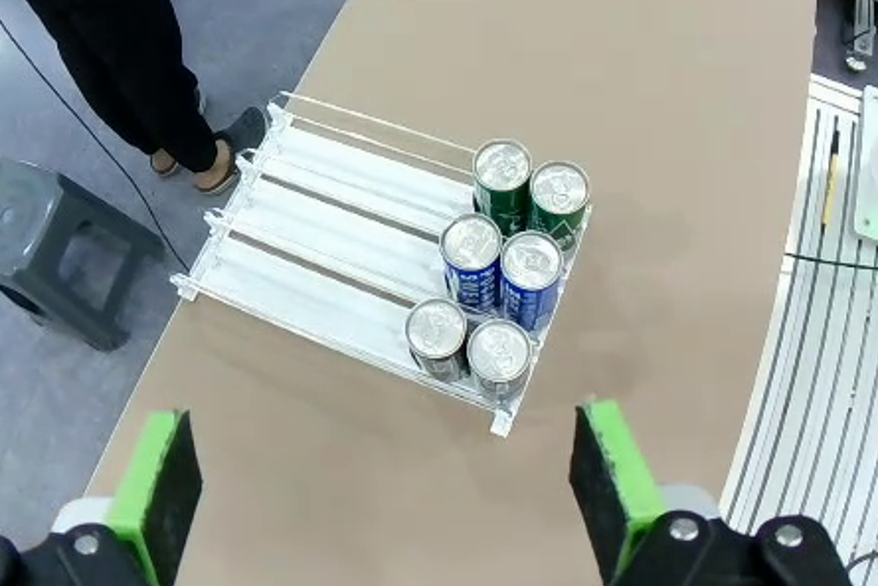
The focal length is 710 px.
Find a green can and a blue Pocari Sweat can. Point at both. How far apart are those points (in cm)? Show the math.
Green can: pixel (499, 167), depth ~ 61.3 cm
Blue Pocari Sweat can: pixel (473, 240), depth ~ 58.5 cm
Offset in the image plane ~ 6.7 cm
Depth offset = 61.3 - 58.5 = 2.8 cm
Total distance = sqrt(offset in the image plane**2 + depth offset**2) = sqrt(6.7**2 + 2.8**2) = 7.3 cm
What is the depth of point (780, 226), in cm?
69.3
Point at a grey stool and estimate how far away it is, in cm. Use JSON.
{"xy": [24, 212], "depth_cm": 142.3}
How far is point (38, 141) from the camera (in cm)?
204.5
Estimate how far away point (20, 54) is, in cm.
222.7
